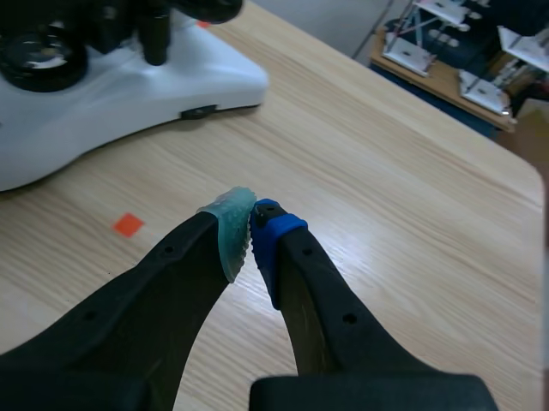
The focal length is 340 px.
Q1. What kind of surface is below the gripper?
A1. It is a light wood-grain tabletop.

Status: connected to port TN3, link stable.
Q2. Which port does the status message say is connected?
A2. The status message says port TN3 is connected.

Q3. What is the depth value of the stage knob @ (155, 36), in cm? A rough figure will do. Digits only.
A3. 25

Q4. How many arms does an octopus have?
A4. An octopus has eight arms.

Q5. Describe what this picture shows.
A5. A black gripper with one teal and one blue fingertip is held over a light wooden table, with a white device with black parts at the upper left and a small orange-red square on the table.

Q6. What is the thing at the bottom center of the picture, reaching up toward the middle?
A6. A black robot gripper

